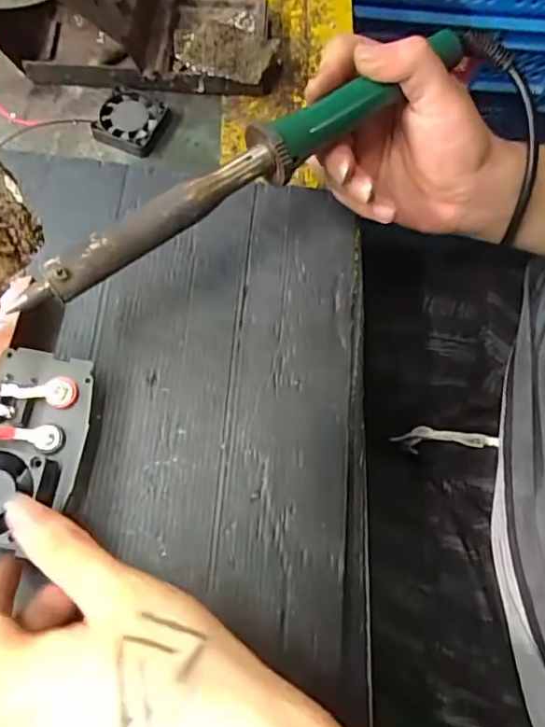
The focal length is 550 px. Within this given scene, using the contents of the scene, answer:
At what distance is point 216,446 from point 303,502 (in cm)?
5.5

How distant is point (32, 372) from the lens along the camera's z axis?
28.1 cm

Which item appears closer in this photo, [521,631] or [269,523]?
[269,523]

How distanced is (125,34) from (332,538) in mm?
313

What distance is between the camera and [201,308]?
31.6 centimetres

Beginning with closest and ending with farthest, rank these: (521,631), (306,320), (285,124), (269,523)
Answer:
(285,124) < (269,523) < (306,320) < (521,631)

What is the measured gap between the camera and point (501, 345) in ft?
1.394

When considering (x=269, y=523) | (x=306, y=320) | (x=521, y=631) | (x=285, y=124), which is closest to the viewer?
(x=285, y=124)

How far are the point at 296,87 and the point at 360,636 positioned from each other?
33.8 cm

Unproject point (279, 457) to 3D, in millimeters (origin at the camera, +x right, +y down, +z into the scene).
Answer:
(3, 50, 298)

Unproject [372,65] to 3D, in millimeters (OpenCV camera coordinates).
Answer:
(49, -146, 263)

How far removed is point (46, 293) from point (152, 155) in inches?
5.95

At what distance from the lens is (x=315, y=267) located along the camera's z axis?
328mm

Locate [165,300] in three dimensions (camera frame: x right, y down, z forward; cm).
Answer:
(-6.3, -3.7, 31.8)

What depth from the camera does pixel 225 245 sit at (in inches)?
12.95

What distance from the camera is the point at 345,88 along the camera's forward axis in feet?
0.884

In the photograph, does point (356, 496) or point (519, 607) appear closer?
point (356, 496)

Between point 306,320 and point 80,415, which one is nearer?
point 80,415

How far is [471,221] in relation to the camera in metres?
0.325

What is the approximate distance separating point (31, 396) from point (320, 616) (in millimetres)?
179

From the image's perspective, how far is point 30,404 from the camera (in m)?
0.273

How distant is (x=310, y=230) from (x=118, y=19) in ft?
0.556

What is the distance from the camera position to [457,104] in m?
0.272
